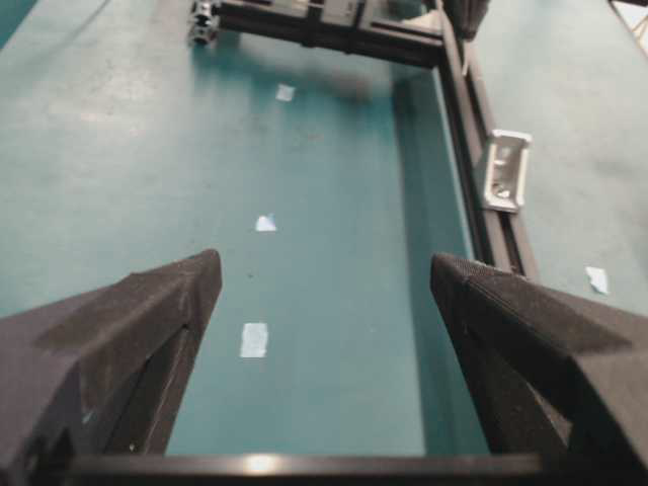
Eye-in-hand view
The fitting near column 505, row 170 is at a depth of 32cm.
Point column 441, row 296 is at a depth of 16cm.
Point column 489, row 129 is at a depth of 36cm.
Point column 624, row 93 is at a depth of 50cm.
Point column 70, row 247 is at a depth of 29cm.
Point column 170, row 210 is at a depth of 32cm.
